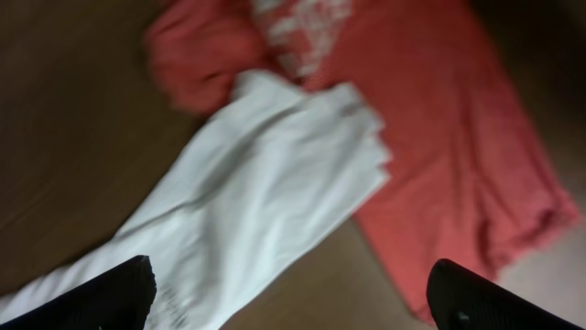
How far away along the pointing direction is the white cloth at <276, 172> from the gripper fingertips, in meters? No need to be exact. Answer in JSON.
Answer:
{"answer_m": 0.20}
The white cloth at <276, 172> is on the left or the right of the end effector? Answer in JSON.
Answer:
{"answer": "left"}
